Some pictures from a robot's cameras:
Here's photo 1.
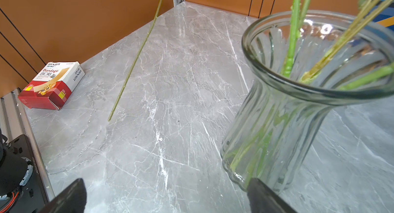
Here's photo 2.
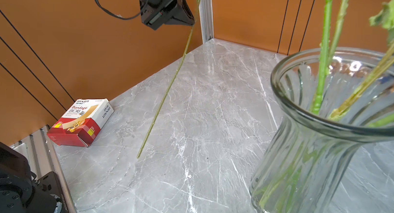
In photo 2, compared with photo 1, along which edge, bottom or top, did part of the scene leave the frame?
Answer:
bottom
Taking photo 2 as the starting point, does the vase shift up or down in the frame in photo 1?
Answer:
up
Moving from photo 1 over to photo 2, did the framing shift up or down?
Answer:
up
